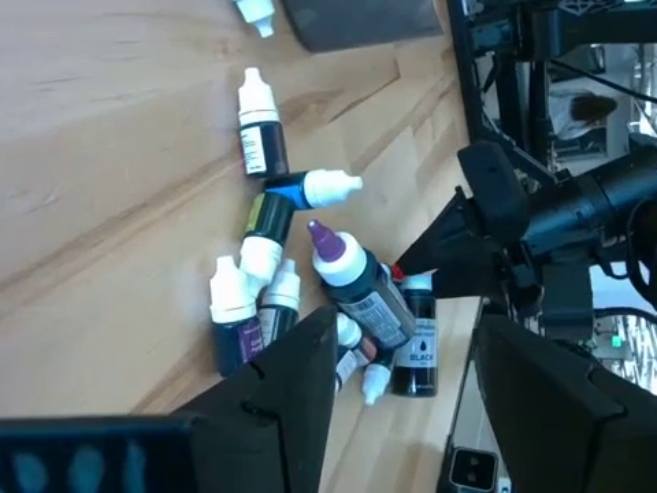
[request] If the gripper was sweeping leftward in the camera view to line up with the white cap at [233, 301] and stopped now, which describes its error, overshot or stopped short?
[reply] stopped short
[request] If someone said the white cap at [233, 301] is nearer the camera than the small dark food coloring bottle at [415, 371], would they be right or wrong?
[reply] right
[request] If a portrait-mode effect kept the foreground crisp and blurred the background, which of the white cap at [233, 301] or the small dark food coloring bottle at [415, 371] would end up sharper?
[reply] the white cap
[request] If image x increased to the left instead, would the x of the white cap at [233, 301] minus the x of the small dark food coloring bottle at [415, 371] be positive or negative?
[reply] positive
